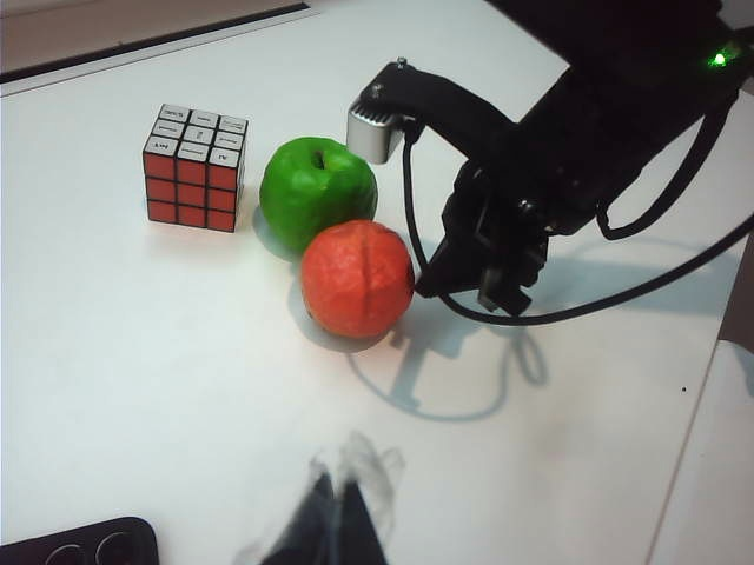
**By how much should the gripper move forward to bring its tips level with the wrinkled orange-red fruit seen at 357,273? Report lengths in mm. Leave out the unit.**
200

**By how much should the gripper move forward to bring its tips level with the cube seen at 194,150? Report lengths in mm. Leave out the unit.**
275

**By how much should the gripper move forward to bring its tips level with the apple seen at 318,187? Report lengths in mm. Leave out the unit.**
258

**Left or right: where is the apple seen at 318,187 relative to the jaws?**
left

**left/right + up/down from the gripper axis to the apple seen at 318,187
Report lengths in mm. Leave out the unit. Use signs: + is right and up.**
(-36, -31)

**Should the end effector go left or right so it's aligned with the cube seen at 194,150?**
left

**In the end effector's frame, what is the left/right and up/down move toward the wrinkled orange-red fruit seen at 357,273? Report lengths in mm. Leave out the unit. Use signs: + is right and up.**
(-9, -61)

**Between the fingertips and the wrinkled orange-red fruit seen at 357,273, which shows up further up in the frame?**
the wrinkled orange-red fruit seen at 357,273

